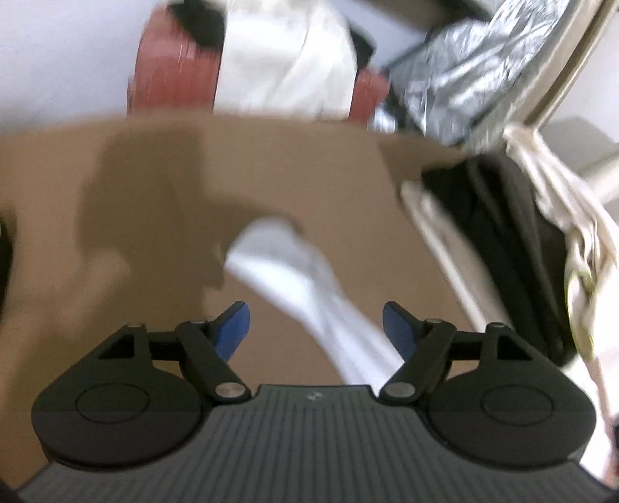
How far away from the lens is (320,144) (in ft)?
1.119

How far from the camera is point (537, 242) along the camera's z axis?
0.227m

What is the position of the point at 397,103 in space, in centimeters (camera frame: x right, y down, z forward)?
(24.2, -42.5, 73.5)

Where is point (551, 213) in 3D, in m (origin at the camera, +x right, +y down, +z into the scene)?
(0.261, -0.040, 0.236)

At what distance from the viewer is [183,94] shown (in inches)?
11.93

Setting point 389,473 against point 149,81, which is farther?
point 149,81

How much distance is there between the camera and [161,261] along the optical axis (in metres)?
0.198

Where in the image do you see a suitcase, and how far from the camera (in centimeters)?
[174,70], 27.4 centimeters

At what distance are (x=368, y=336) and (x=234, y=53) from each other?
34.8 cm

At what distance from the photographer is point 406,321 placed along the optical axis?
11.6 centimetres

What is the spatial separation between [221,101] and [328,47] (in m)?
0.163

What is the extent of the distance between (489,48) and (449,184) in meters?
0.705

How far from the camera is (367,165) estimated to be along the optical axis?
361mm

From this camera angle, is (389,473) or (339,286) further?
(339,286)

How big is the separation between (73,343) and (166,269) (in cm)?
9.4

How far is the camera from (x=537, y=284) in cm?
22.6

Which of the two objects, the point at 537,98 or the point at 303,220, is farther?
the point at 537,98

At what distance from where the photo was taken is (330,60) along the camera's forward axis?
1.101 ft
